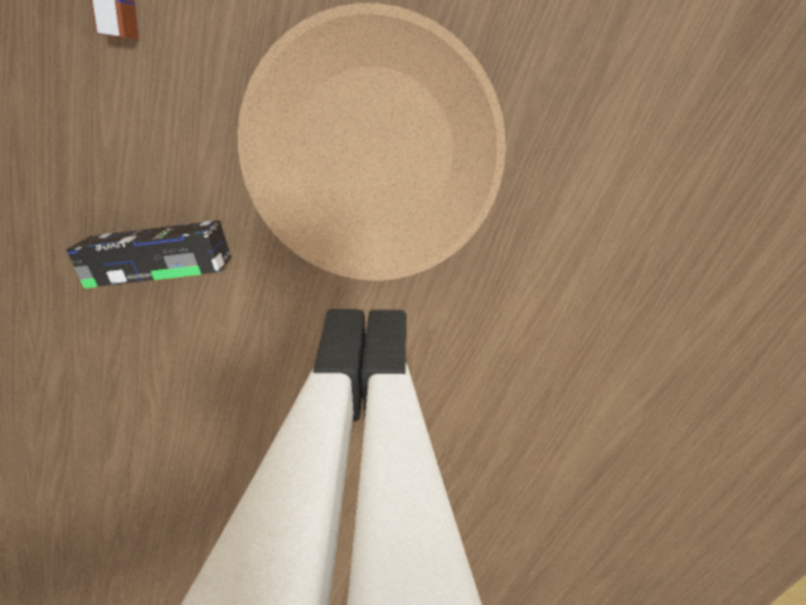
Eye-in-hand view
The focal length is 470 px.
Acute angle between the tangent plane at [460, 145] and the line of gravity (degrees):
63
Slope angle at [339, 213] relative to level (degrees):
1
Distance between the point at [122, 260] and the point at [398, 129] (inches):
7.3
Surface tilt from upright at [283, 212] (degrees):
59
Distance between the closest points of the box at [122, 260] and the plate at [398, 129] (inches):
1.3
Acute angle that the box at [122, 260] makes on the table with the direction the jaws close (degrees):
8
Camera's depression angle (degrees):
63
